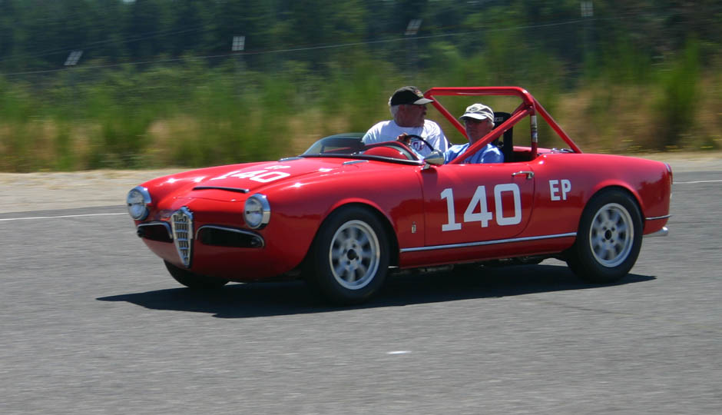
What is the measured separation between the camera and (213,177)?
45.7ft

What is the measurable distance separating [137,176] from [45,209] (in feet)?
24.6

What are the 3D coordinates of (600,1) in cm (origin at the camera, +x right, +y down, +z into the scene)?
(526, -452, 4597)

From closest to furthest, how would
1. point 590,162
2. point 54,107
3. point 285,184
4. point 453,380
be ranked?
point 453,380
point 285,184
point 590,162
point 54,107

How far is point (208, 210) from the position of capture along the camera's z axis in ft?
41.4

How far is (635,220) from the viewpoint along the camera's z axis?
1509 cm

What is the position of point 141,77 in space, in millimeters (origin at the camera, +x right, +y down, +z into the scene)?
(-4345, -2580, 41406)

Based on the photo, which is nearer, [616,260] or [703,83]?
[616,260]

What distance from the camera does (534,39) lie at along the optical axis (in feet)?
140

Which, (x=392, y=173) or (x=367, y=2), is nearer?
(x=392, y=173)

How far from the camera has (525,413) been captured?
8.41 metres

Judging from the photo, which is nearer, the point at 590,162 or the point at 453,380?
the point at 453,380

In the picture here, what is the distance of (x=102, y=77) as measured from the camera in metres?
40.7

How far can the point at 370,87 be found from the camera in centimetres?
3853

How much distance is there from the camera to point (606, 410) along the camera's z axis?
8.48m

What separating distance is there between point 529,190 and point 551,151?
1.51 meters

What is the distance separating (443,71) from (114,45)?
399 inches

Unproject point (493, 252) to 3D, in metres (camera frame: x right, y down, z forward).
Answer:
(0.89, 0.30, 14.03)

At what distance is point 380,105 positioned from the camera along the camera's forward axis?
3831 cm

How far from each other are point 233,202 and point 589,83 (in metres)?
28.5

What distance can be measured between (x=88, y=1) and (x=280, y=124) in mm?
14675

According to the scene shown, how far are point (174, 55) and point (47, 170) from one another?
12739 millimetres

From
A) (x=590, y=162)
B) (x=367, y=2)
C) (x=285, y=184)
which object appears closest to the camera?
(x=285, y=184)
